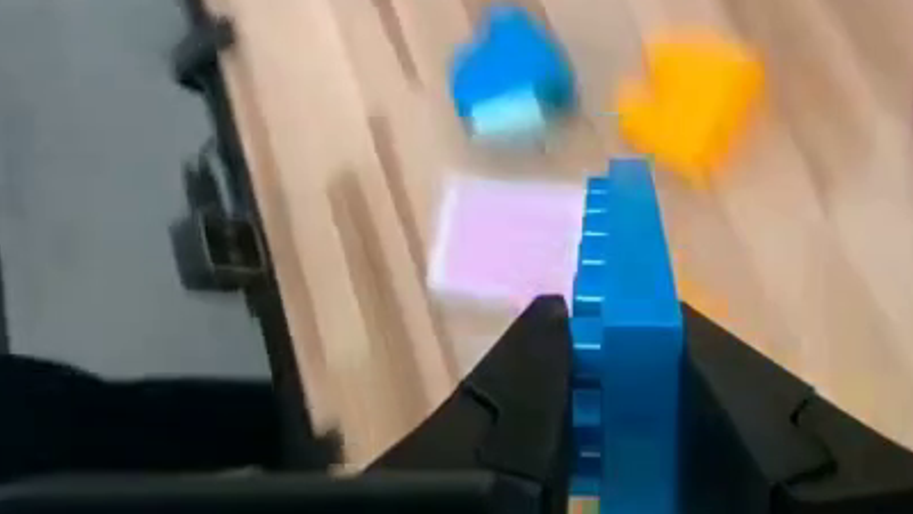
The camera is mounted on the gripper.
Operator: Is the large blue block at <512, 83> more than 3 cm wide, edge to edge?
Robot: yes
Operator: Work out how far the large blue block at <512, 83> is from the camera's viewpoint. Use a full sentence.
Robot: The large blue block at <512, 83> has a depth from the camera of 16 in.
